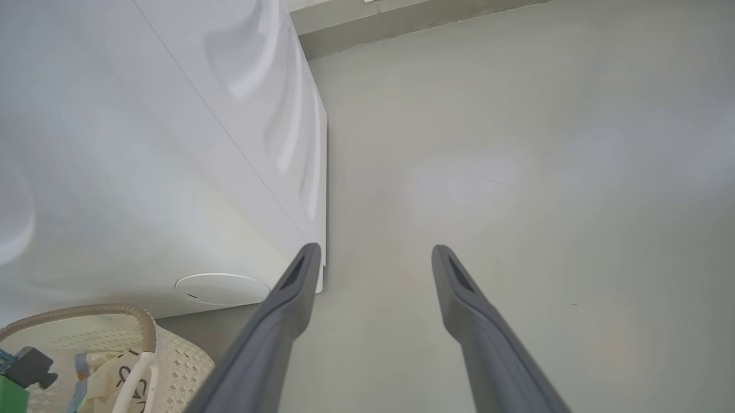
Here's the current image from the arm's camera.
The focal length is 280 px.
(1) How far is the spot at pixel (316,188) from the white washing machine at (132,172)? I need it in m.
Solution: 0.243
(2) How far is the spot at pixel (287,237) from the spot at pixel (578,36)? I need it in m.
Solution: 0.659
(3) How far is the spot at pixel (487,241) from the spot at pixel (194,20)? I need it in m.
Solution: 0.366
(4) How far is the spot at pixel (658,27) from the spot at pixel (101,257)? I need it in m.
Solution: 0.921
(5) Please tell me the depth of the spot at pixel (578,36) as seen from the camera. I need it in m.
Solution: 0.535
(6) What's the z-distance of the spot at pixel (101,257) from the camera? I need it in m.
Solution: 0.264
